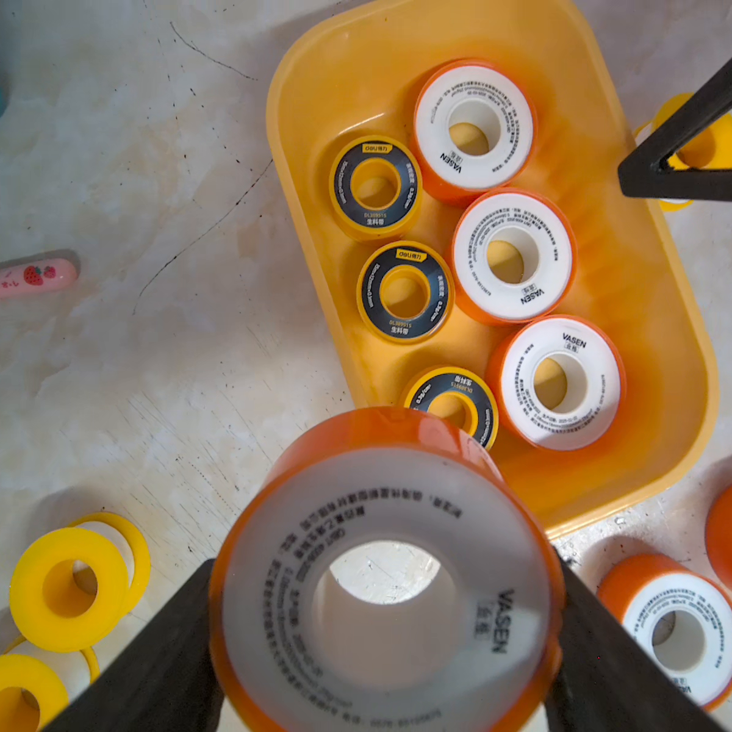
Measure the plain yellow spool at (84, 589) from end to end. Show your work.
True size ≈ 5.6 cm
Edges: (10, 589), (129, 589)
Apparent size = 129 - 10 = 119 px
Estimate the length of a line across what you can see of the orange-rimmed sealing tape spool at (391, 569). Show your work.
True size ≈ 6.8 cm
Edges: (213, 569), (560, 569)
Apparent size = 560 - 213 = 347 px
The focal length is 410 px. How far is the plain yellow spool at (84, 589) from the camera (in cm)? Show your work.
Depth = focal length * true size / apparent size = 410 * 5.6 / 119 = 19.3 cm
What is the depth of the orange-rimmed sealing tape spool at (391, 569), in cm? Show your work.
Depth = focal length * true size / apparent size = 410 * 6.8 / 347 = 8.0 cm
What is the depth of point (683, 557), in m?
0.24
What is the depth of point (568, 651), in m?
0.08
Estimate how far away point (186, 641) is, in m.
0.07
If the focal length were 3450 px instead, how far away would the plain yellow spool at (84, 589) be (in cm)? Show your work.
Depth = focal length * true size / apparent size = 3450 * 5.6 / 119 = 162.4 cm
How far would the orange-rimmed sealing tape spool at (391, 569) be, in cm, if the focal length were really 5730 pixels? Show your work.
Depth = focal length * true size / apparent size = 5730 * 6.8 / 347 = 112.3 cm
